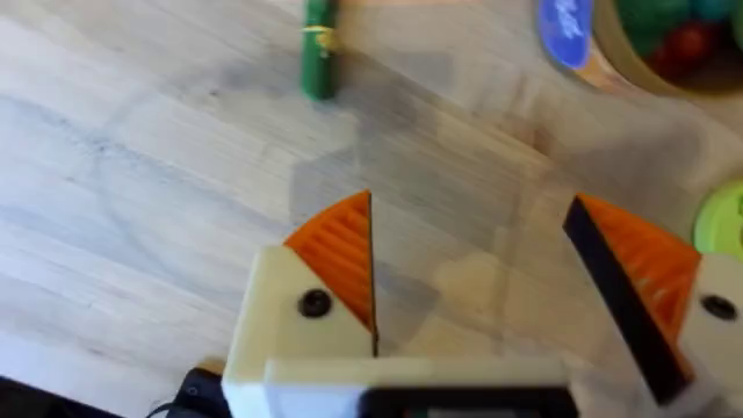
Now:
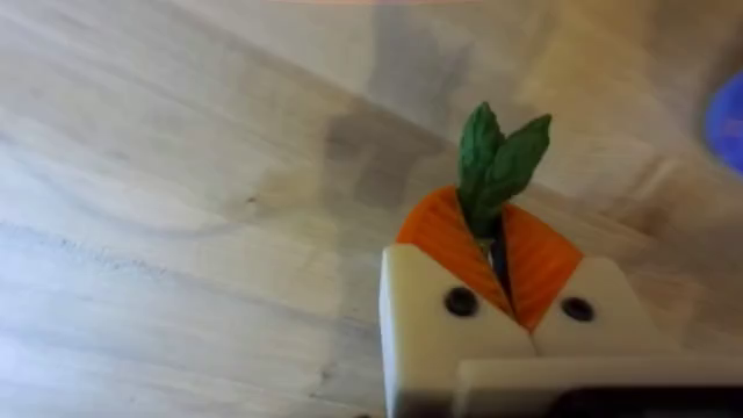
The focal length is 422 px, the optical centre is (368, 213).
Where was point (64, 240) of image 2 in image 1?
[64, 121]
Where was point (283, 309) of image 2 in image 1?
[235, 202]
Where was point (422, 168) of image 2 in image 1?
[348, 76]
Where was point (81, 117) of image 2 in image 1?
[100, 20]
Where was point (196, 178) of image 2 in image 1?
[177, 73]
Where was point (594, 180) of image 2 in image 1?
[482, 95]
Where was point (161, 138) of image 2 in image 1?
[155, 40]
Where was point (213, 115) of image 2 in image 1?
[195, 24]
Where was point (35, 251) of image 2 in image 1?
[38, 129]
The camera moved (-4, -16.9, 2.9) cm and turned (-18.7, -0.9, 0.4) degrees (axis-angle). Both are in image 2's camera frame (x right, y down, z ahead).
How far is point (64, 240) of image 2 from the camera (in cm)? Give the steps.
In image 1: (64, 121)
Lens distortion: small
With the camera's turn undone = (64, 121) rotated by (18.7, 0.9, -0.4) degrees = (32, -36)
Parallax in y = -36 - 240 = -276 px
Pixels from centre = -36 - 213 = -249 px
Depth = (focal length * move down - pixels from centre * move ahead) / parallax = (422 * (-16.9) - (-249) * 2.9) / (-276) = (-7131.8 - (-722.1)) / (-276) = -6409.7 / (-276) = 23.2 cm
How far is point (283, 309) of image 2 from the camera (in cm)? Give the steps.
In image 1: (235, 202)
Lens distortion: small
With the camera's turn undone = (235, 202) rotated by (18.7, 0.9, -0.4) degrees = (233, 59)
Parallax in y = 59 - 309 = -250 px
Pixels from centre = 59 - 213 = -154 px
Depth = (focal length * move down - pixels from centre * move ahead) / parallax = (422 * (-16.9) - (-154) * 2.9) / (-250) = (-7131.8 - (-446.6)) / (-250) = -6685.2 / (-250) = 26.7 cm
